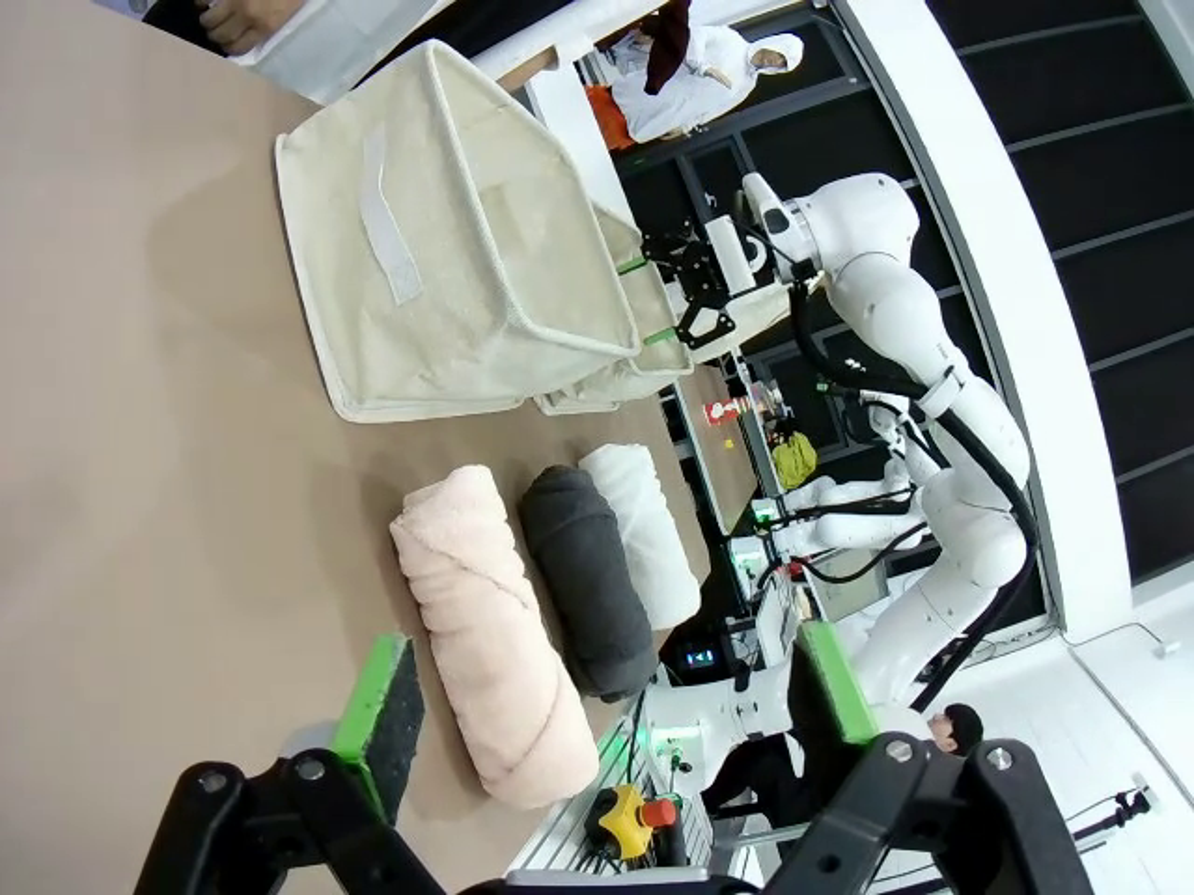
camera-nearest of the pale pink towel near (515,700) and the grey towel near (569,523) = pale pink towel
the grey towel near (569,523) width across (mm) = 67
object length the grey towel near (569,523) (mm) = 207
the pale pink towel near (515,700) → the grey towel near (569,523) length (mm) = 196
